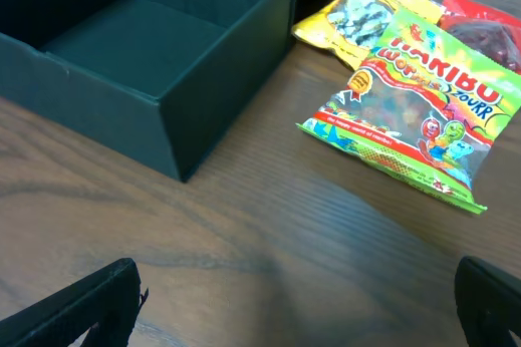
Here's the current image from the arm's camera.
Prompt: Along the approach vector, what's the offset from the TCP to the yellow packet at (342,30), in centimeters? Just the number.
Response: 28.0

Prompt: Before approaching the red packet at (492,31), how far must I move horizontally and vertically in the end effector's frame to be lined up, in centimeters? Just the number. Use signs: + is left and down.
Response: -20.5, -5.8

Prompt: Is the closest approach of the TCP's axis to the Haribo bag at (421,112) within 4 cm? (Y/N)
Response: N

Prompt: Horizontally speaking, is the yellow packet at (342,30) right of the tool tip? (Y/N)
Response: Y

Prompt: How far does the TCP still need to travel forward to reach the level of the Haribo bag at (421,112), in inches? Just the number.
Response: 7.2

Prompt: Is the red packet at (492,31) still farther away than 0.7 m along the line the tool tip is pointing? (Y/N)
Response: N

